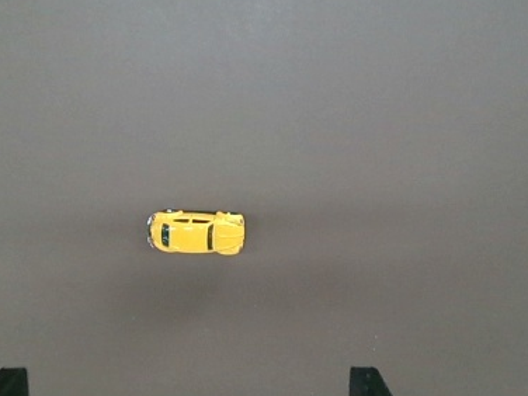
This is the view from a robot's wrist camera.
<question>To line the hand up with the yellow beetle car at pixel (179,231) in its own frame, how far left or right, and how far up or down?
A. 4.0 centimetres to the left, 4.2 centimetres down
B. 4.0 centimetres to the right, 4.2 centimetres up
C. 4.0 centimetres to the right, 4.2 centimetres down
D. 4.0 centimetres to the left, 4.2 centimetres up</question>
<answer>A. 4.0 centimetres to the left, 4.2 centimetres down</answer>
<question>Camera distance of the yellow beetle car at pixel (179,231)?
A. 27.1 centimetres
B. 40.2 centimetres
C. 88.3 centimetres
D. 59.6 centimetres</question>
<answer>D. 59.6 centimetres</answer>
